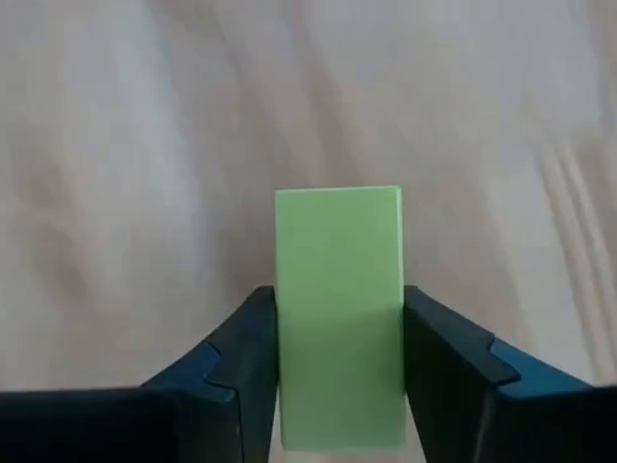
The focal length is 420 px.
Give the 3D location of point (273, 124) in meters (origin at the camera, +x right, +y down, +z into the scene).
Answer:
(-0.011, -0.035, 0.135)

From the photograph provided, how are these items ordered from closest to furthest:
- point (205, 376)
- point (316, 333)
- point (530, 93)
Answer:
point (205, 376) → point (316, 333) → point (530, 93)

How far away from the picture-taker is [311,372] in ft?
0.321

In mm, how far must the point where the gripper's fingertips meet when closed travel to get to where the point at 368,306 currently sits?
12

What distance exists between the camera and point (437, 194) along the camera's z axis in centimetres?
13.2

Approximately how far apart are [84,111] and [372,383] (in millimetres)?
125

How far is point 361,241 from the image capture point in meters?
0.099

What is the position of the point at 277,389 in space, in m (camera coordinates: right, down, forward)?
(-0.007, 0.035, 0.093)

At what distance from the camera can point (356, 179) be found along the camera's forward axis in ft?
0.439

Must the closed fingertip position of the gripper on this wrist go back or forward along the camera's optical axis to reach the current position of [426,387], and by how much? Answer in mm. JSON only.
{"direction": "back", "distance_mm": 27}

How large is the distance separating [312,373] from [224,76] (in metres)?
0.096

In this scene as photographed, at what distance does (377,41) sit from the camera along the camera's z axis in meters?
0.132

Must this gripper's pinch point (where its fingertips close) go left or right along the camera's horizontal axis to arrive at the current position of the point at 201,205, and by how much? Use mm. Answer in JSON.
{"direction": "left", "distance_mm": 44}

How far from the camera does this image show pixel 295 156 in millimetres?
135

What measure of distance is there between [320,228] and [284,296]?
0.018 meters

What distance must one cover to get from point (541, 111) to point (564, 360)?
78 mm

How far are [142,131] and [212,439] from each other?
0.114m

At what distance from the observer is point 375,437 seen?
0.099 meters

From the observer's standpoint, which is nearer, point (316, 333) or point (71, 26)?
point (316, 333)

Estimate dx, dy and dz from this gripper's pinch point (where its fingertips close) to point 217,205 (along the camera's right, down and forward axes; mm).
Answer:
(-39, -27, 28)

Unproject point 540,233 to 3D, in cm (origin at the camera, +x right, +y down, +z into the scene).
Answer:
(7.2, 0.1, 13.0)

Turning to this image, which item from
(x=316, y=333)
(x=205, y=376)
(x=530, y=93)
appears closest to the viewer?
(x=205, y=376)

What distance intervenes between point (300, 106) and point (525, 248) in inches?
3.29

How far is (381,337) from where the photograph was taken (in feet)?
0.322

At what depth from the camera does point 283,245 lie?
10.0cm

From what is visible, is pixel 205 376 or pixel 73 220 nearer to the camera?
pixel 205 376

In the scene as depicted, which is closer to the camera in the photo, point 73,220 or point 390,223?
point 390,223
